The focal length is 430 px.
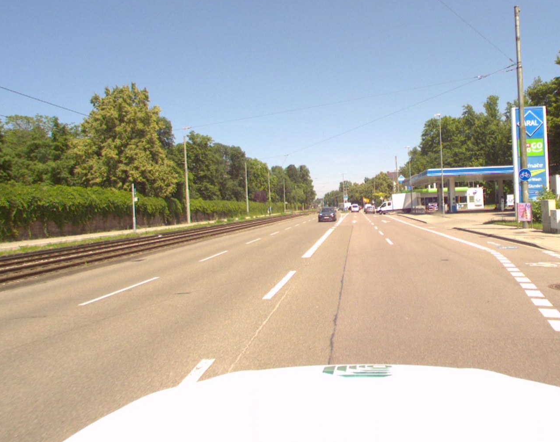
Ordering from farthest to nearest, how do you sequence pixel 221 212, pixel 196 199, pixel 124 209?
pixel 221 212 > pixel 196 199 > pixel 124 209

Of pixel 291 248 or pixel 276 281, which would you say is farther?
pixel 291 248

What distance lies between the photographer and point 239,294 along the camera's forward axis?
7668 mm

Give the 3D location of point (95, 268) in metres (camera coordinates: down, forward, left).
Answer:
(1.32, 13.37, 5.08)

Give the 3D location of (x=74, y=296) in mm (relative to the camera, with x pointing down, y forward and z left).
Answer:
(1356, 8695, 3643)

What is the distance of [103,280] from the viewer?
10655 millimetres

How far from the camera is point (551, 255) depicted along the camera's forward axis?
11.2 meters

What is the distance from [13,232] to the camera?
28.2m

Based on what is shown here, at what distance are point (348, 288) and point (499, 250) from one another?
7874 millimetres

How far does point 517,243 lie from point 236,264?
10212 millimetres

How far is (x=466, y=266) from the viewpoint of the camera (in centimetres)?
962

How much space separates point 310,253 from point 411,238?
23.7 feet

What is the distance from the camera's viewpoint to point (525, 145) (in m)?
22.9

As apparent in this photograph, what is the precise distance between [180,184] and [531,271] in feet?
155

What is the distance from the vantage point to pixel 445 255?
12.1m

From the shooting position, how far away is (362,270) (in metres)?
9.67

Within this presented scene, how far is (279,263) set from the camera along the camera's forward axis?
1183 centimetres

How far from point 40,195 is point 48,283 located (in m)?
21.7

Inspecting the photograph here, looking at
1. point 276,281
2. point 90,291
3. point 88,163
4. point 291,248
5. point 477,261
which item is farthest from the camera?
point 88,163

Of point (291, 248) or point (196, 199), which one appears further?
point (196, 199)

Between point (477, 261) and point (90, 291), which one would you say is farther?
point (477, 261)

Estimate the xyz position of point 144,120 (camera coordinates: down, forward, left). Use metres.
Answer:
(-10.85, 48.88, 14.04)

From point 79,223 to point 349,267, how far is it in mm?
28946
